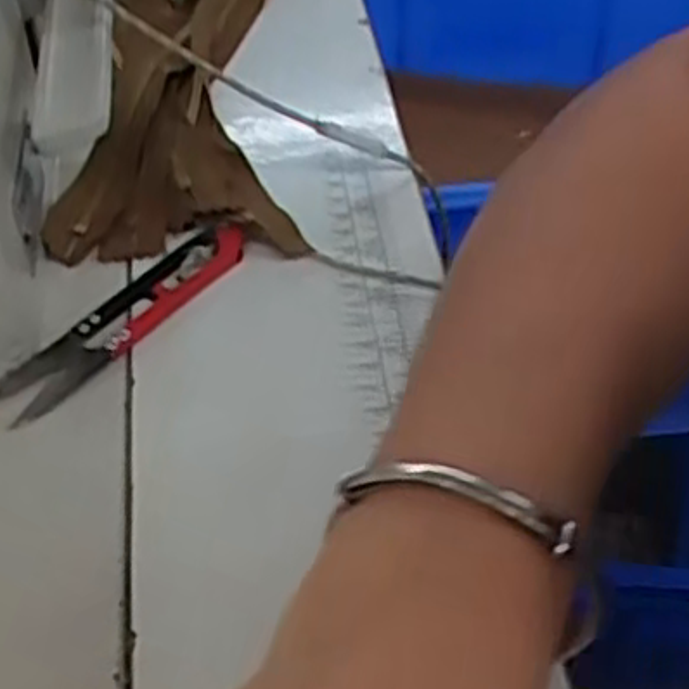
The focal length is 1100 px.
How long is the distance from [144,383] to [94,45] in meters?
0.113

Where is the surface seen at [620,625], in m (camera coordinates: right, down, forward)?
(0.204, 0.208, 0.813)

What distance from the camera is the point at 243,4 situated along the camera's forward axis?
0.494m

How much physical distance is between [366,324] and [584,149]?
93 mm

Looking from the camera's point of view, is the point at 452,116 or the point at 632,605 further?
the point at 632,605

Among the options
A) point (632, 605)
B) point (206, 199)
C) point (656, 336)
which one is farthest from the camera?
point (632, 605)

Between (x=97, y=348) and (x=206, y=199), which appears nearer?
(x=97, y=348)

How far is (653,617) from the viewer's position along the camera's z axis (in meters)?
0.806

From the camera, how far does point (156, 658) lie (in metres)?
0.286

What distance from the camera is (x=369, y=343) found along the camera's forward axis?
36.2 cm

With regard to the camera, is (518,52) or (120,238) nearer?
(120,238)

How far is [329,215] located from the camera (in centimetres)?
40.6

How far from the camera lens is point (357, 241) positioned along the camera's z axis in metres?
0.397

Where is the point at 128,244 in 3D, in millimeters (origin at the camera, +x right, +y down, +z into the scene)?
(-77, -36, 396)

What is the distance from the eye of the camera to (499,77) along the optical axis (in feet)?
2.688

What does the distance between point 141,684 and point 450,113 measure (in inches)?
19.78

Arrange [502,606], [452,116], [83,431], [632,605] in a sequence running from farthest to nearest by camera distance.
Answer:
[632,605] > [452,116] > [83,431] > [502,606]

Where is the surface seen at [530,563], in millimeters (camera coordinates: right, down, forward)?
(38, 45, 225)

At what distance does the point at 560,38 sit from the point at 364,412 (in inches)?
17.55

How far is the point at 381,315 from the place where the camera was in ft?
1.215

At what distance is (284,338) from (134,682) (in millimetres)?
124

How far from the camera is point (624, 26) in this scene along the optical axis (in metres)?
0.668

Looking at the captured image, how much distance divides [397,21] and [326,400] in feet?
1.729
